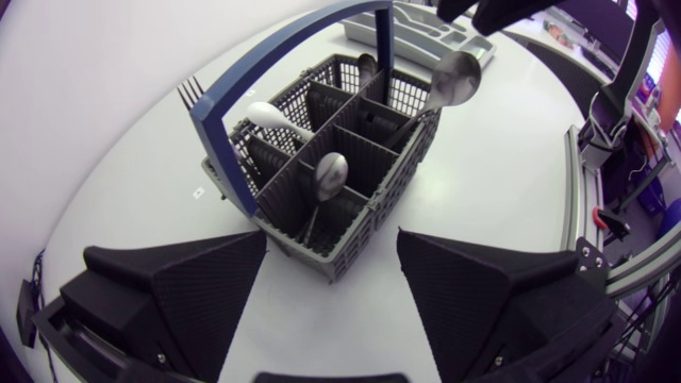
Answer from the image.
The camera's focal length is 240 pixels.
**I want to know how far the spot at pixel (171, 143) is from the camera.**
40.0cm.

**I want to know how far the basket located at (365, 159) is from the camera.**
22.8cm.

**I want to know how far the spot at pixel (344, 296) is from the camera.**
23.5cm.

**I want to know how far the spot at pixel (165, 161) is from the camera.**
37.4cm.

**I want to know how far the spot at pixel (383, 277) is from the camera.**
24.3cm.

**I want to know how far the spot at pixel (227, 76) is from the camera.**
10.9cm.

